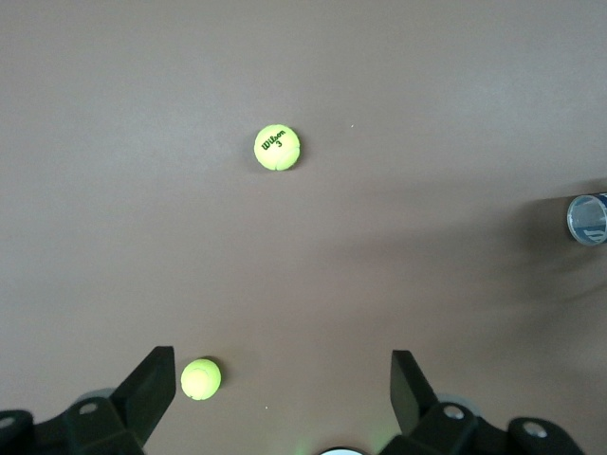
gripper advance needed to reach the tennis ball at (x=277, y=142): 38 centimeters.
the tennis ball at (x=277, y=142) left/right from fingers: Left by 3 centimeters.
